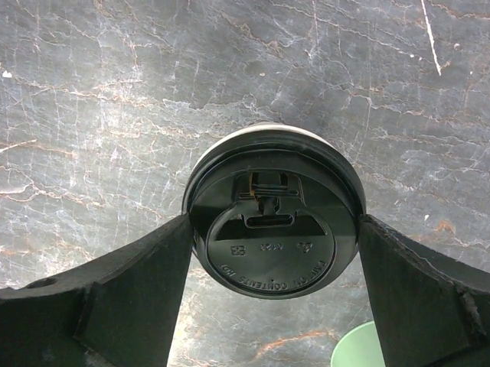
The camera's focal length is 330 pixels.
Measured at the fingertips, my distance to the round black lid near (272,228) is 4 mm.
